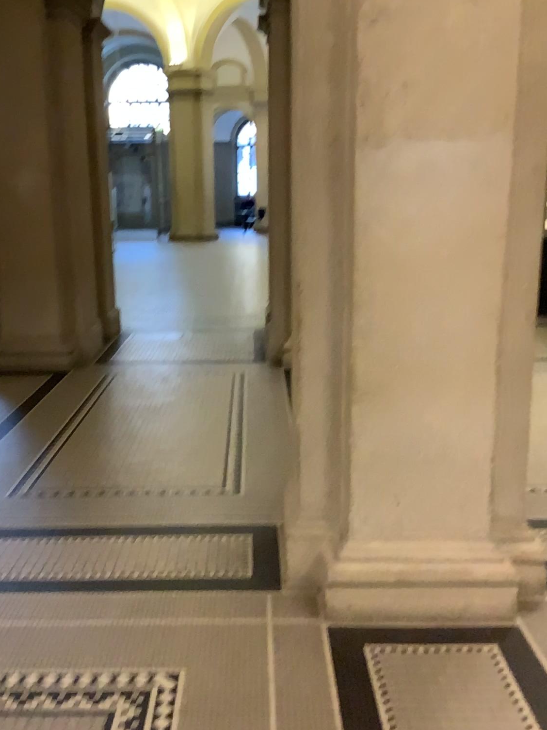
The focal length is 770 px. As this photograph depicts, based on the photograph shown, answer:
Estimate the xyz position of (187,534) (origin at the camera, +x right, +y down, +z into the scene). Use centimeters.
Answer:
(-40, 78, 359)

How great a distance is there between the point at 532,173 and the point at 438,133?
0.45 metres

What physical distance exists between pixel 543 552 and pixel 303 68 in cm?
219

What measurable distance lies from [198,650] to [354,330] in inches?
49.3

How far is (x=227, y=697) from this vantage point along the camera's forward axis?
2.48 meters

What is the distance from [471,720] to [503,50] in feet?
7.01

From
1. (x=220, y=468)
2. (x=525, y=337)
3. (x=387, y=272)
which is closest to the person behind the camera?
(x=387, y=272)

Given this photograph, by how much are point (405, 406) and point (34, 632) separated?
159 cm

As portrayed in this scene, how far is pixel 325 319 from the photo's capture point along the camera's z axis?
9.36 feet

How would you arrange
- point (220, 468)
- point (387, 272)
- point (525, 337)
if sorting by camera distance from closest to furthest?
point (387, 272) → point (525, 337) → point (220, 468)

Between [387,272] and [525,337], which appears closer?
[387,272]

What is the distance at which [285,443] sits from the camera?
4698 millimetres

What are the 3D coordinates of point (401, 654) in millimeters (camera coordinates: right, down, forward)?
(441, 994, 2714)

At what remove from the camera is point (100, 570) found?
326 centimetres

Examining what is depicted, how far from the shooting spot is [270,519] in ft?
12.4

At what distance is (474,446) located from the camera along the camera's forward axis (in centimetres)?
290

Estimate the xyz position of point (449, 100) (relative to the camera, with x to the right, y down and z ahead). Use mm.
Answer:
(594, -892, 2614)

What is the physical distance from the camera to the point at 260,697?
248 centimetres

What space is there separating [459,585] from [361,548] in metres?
0.39

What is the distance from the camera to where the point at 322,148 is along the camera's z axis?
2719mm

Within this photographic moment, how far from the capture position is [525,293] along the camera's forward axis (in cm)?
297

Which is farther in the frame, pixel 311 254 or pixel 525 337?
pixel 525 337
